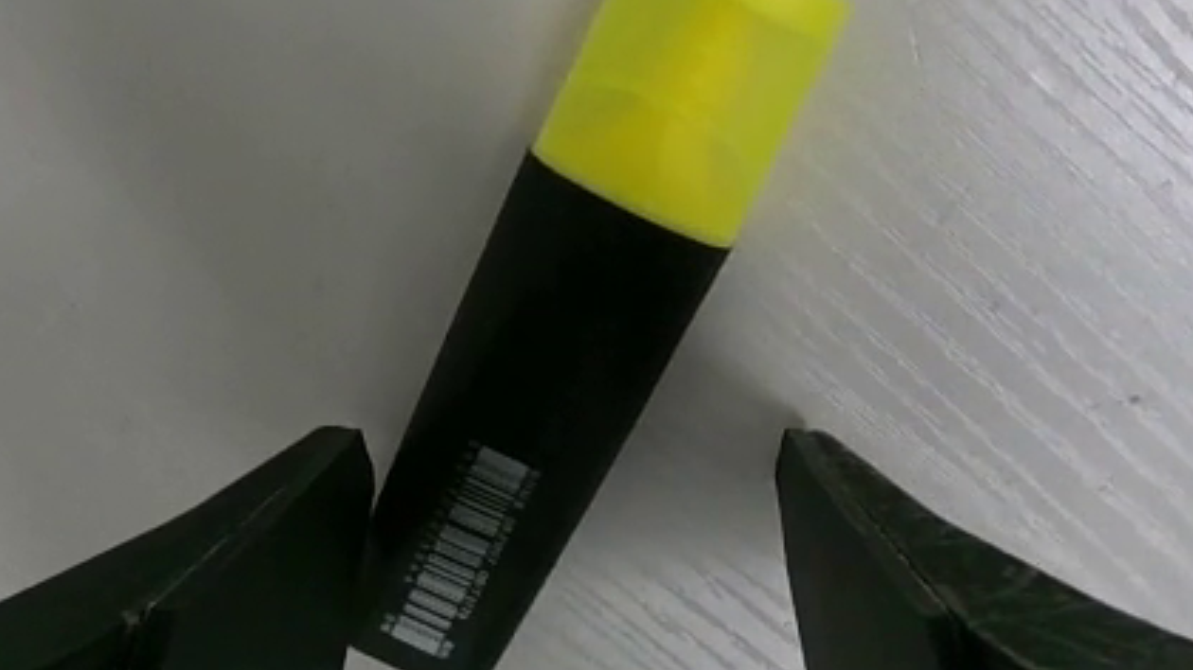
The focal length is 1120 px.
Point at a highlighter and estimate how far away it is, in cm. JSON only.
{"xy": [708, 38], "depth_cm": 12.6}
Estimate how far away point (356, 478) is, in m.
0.143
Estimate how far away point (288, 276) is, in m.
0.152
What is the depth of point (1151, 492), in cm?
14.7
